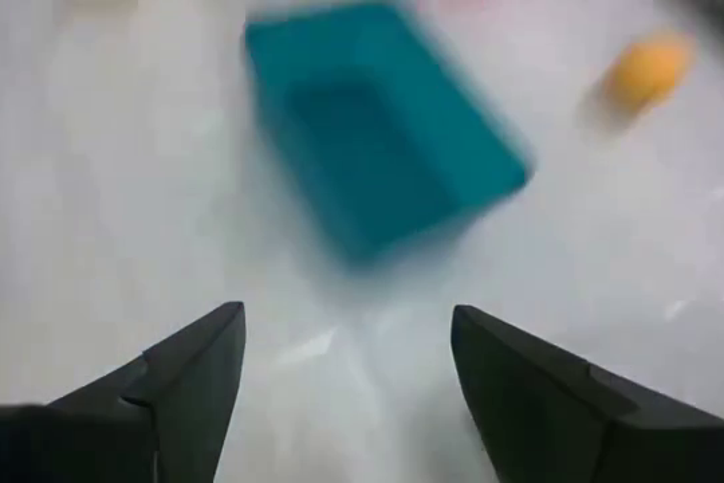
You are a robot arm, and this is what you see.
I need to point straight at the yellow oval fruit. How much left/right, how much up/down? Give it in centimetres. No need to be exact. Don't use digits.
twenty-eight centimetres right, then seven centimetres up
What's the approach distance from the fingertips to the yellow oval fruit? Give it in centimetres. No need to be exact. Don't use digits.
thirty centimetres
